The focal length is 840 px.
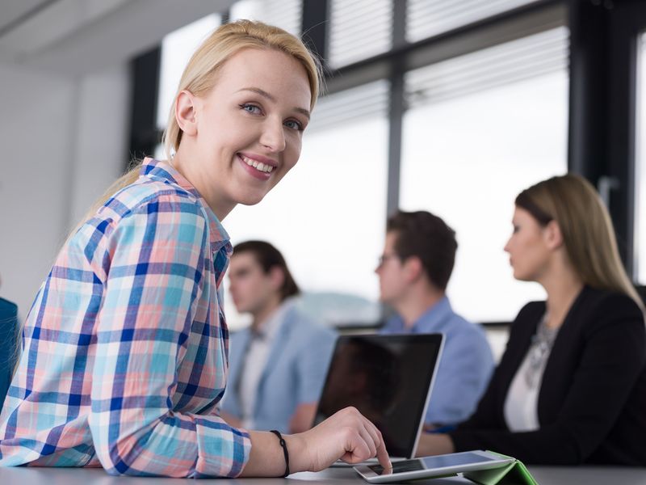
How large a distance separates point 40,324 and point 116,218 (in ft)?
0.62

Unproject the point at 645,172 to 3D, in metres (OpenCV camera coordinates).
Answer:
(1.46, -0.32, 3.79)

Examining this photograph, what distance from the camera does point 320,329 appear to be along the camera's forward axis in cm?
367

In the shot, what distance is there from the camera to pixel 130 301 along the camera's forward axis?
1.05 meters

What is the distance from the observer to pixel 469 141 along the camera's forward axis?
450 centimetres

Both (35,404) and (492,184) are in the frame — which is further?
(492,184)

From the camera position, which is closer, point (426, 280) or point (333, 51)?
point (426, 280)

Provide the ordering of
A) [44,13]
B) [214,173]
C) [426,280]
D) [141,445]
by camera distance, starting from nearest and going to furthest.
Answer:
[141,445] → [214,173] → [426,280] → [44,13]

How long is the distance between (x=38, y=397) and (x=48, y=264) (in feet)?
0.92

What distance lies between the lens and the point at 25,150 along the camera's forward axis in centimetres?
640

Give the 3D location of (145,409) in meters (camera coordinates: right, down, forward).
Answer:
(-0.22, 0.21, 1.04)

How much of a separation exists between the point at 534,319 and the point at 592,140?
5.87 ft

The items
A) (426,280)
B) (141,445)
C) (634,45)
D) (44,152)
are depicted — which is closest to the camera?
(141,445)

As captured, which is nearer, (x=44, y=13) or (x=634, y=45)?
(x=634, y=45)

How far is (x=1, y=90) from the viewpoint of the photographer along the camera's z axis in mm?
6309

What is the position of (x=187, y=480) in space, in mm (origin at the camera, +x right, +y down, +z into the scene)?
(-174, 306, 1077)

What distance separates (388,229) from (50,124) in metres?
4.17

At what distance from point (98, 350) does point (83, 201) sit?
5.80 m

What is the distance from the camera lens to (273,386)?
356 cm

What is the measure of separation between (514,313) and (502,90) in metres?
1.16

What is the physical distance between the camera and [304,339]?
362 centimetres

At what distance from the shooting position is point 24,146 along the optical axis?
6406 millimetres

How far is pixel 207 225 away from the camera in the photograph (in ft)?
3.73
